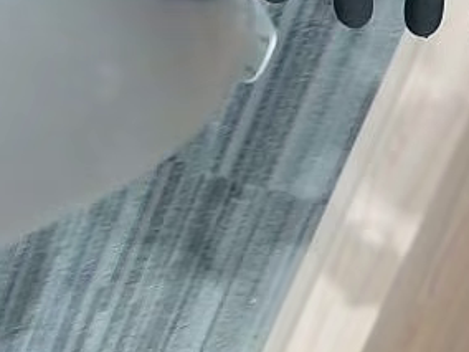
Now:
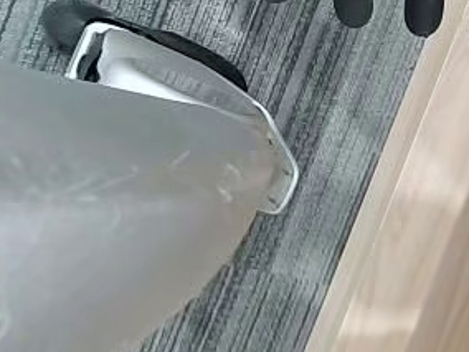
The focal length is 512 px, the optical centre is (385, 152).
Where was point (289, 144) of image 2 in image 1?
[290, 59]
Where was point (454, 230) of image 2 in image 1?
[453, 156]
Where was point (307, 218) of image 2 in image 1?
[307, 136]
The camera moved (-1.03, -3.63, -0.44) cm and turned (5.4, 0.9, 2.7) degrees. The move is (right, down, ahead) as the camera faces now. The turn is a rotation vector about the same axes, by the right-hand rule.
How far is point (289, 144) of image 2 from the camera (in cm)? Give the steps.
In image 1: (290, 59)
Lens distortion: small
Corrected for the turn = (290, 59) rotated by (-5.4, -0.9, -2.7) degrees = (280, 113)
Disparity in y = 113 - 144 = -31 px
Pixels from centre = 113 - 152 = -39 px
Depth = (focal length · move down - pixels from centre · move ahead) / disparity = (512 · (-3.63) - (-39) · (-0.44)) / (-31) = (-1858.56 - 17.16) / (-31) = -1875.72 / (-31) = 60.5 cm
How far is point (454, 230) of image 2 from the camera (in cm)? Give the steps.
In image 1: (453, 156)
Lens distortion: small
Corrected for the turn = (453, 156) rotated by (-5.4, -0.9, -2.7) degrees = (446, 201)
Disparity in y = 201 - 230 = -29 px
Pixels from centre = 201 - 152 = 49 px
Depth = (focal length · move down - pixels from centre · move ahead) / disparity = (512 · (-3.63) - 49 · (-0.44)) / (-29) = (-1858.56 - (-21.56)) / (-29) = -1837 / (-29) = 63.3 cm
